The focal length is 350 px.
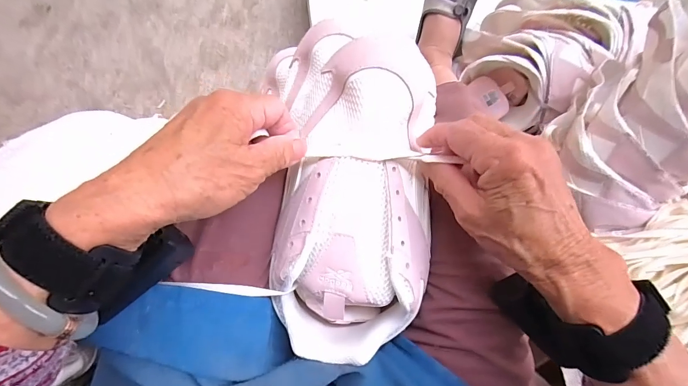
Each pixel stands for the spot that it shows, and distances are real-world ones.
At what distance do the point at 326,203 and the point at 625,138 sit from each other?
0.410 metres

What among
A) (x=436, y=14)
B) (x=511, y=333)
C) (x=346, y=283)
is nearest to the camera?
(x=346, y=283)

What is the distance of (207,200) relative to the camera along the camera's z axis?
184 mm

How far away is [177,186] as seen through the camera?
0.569 feet

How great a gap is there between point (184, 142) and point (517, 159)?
18.3 cm

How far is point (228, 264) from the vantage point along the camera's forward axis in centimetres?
25.7

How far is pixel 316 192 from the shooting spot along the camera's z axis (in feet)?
0.811

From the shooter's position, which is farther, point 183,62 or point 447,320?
point 183,62

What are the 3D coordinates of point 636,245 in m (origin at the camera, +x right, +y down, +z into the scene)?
(0.347, 0.063, 0.421)

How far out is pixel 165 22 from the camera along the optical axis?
68.9cm

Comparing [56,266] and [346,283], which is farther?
[346,283]

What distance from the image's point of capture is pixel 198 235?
0.250 m

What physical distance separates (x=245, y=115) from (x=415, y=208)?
14.1 cm

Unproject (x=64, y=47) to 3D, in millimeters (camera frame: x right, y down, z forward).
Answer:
(-528, -275, 663)

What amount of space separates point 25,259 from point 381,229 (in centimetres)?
19.2

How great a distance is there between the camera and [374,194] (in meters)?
0.254

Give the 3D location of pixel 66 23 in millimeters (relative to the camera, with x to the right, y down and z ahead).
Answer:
(-530, -325, 671)

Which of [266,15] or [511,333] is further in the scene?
[266,15]

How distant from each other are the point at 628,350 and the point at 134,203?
0.265 metres

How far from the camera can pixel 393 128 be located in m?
0.267

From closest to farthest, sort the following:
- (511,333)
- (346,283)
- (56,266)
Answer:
(56,266)
(346,283)
(511,333)

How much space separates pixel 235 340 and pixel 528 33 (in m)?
0.628

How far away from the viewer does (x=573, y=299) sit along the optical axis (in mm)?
200
